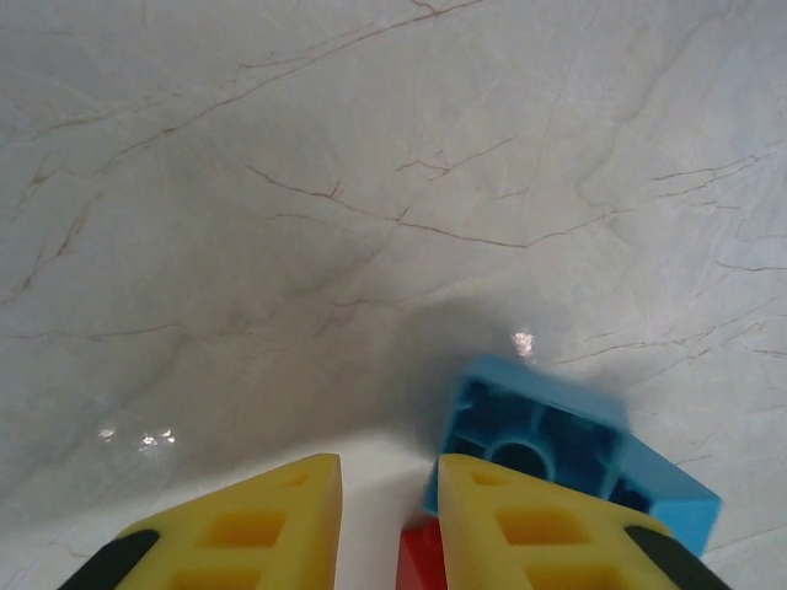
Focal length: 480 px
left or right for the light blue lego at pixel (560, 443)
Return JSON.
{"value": "right"}
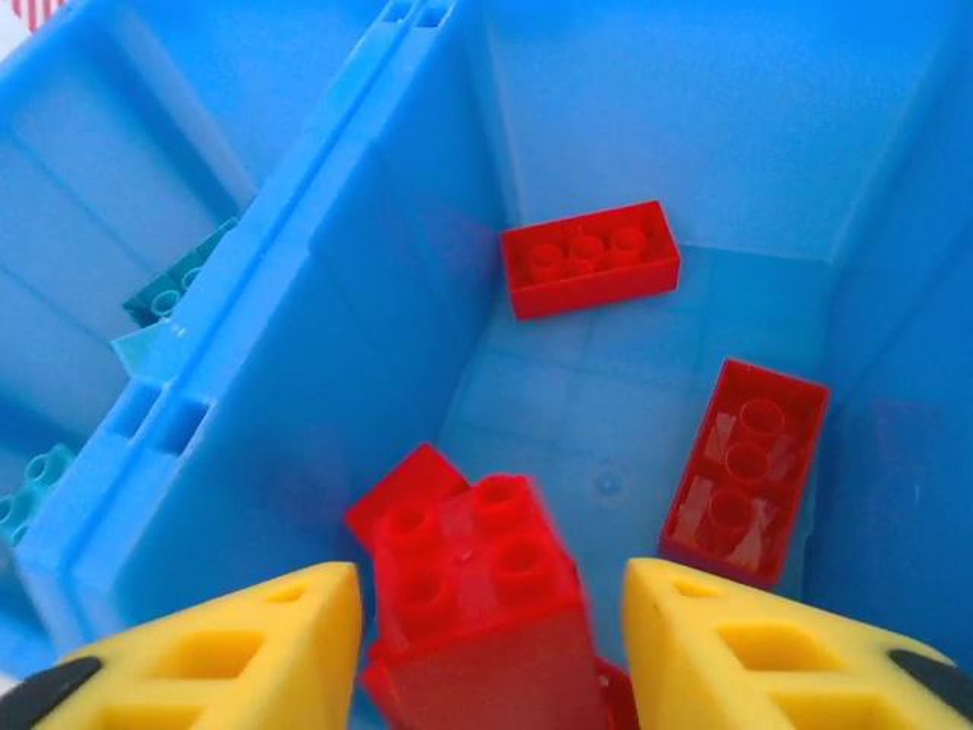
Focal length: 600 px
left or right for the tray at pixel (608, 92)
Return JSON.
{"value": "right"}
